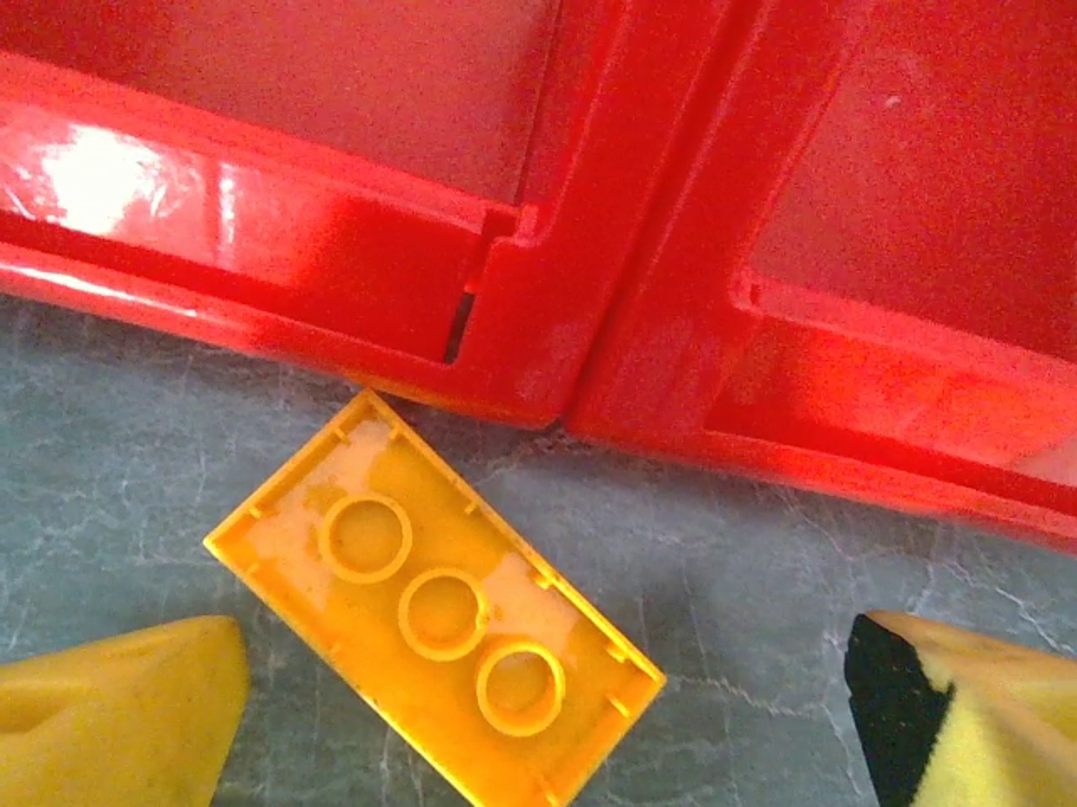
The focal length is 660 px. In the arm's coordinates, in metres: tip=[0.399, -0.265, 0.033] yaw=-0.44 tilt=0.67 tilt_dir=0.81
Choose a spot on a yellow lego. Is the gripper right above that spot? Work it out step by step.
Yellow lego: pixel (367, 545)
Spot straight below the gripper: (529, 642)
Offset right in the picture: about -0.023 m
Offset up in the picture: about 0.014 m
Picture right, in the arm's axes = (cos(yaw), sin(yaw)) = (cos(-0.44), sin(-0.44)) = (0.905, -0.426)
Picture up, in the arm's axes = (-sin(yaw), cos(yaw)) = (0.426, 0.905)
Move = offset right * picture right + offset up * picture up = -0.023 * (0.905, -0.426) + 0.014 * (0.426, 0.905) = (-0.015, 0.022) m
Goal = tip + move = (0.399, -0.265) + (-0.015, 0.022) = (0.384, -0.243) m
Length of the move = sqrt((-0.015)^2 + 0.022^2) = 0.027 m
Lined up (within 0.02 m)? 0.027 >= 0.02, so no
